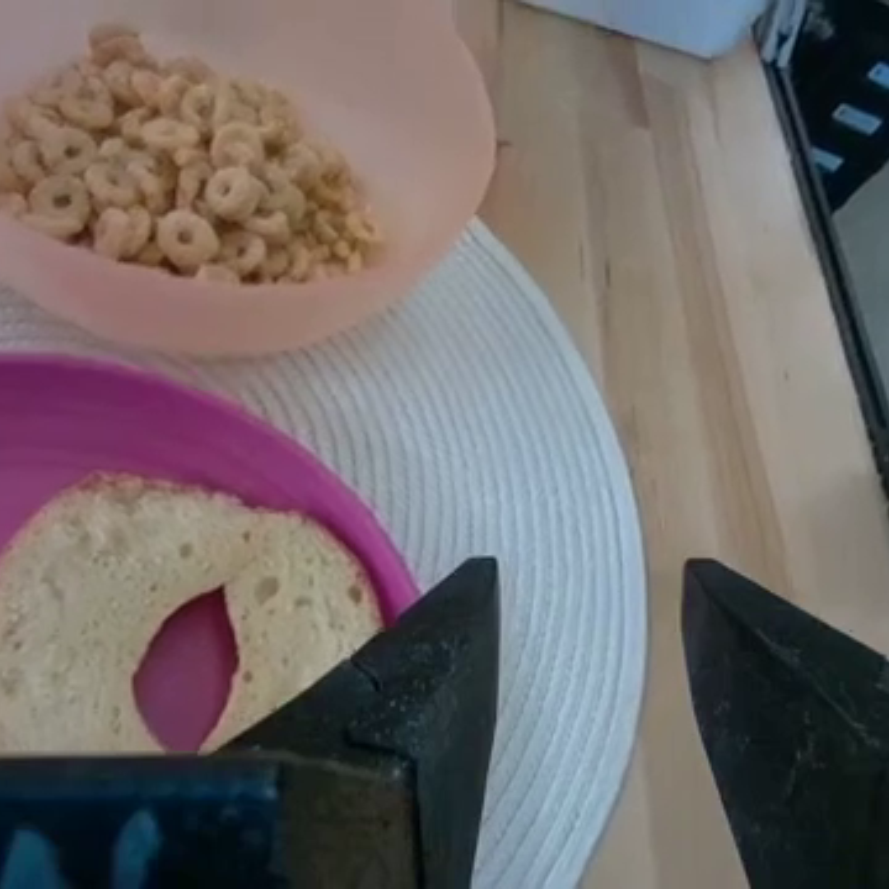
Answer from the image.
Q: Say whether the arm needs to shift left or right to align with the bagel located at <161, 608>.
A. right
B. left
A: B. left
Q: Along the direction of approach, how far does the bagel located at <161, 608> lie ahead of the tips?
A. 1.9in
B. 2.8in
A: B. 2.8in
